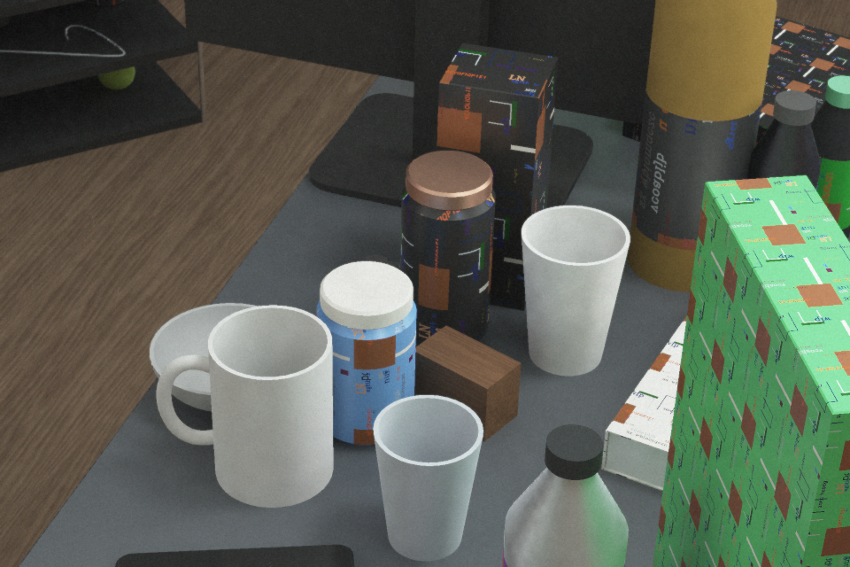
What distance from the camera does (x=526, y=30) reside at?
1424mm

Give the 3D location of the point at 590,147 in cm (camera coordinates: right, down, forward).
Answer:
(14.6, -12.0, 153.5)

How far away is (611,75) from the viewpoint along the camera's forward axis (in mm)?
1420

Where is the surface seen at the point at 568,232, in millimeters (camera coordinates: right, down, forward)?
(106, -38, 1281)

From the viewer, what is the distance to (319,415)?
1.133m

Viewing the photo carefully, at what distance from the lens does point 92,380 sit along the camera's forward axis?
2.448 meters

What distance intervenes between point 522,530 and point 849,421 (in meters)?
0.216

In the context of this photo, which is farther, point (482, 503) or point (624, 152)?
point (624, 152)

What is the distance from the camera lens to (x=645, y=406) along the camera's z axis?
1.199 metres

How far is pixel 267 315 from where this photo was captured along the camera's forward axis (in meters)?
1.162

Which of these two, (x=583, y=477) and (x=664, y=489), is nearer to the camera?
(x=583, y=477)

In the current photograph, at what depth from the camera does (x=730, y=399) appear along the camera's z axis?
3.020 feet

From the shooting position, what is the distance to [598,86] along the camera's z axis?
1.430 m

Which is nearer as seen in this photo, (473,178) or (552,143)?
(473,178)

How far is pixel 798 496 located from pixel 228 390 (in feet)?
1.362

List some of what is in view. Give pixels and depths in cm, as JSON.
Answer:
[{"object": "mug", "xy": [261, 414], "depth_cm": 111.1}]

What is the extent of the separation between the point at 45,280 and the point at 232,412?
159.3cm

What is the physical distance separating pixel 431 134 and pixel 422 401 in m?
0.416
